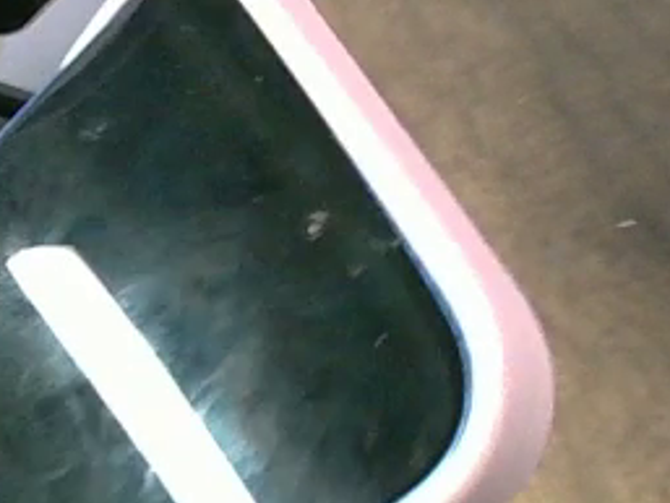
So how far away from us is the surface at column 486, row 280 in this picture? 9.1 cm.
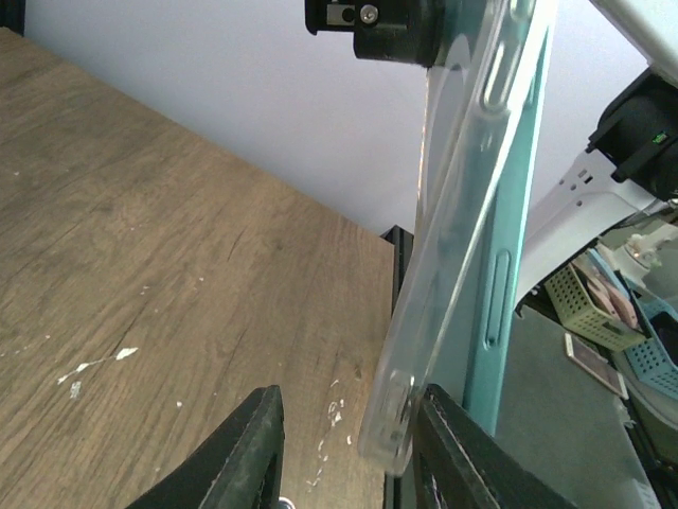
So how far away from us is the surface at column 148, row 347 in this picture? 40.1 cm.
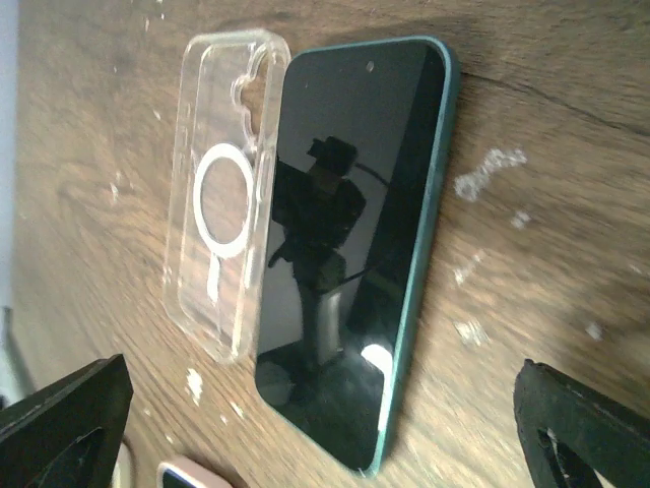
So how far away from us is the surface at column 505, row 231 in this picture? 11.0 cm.
